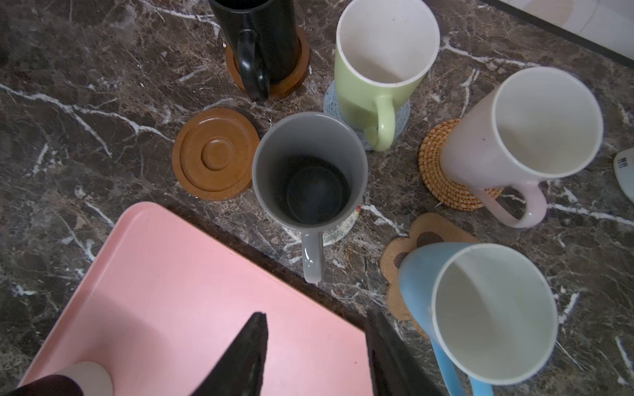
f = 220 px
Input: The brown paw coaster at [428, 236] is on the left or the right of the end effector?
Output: right
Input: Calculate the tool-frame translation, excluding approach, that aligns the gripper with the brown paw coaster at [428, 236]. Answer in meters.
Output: 0.129 right and 0.065 down
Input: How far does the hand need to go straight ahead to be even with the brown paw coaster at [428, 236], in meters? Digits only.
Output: 0.150
